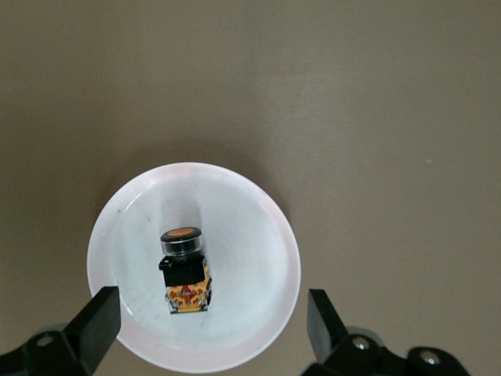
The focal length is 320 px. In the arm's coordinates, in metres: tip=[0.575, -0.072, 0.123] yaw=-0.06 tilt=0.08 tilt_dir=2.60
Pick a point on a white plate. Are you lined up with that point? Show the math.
White plate: pixel (251, 251)
Going straight down, the gripper lands at: (233, 237)
Offset right in the picture ≈ 0.016 m
Offset up in the picture ≈ -0.012 m
Picture right, in the arm's axes = (cos(yaw), sin(yaw)) = (cos(-0.06), sin(-0.06)) = (0.998, -0.060)
Picture up, in the arm's axes = (-sin(yaw), cos(yaw)) = (0.060, 0.998)
Move = offset right × picture right + offset up × picture up = 0.016 × (0.998, -0.060) + (-0.012) × (0.060, 0.998) = (0.015, -0.013) m
Target = tip + move = (0.575, -0.072) + (0.015, -0.013) = (0.590, -0.085) m
Length of the move = √(0.015² + (-0.013)²) = 0.01985 m
Lined up (within 0.02 m)? 0.01985 < 0.02, so yes
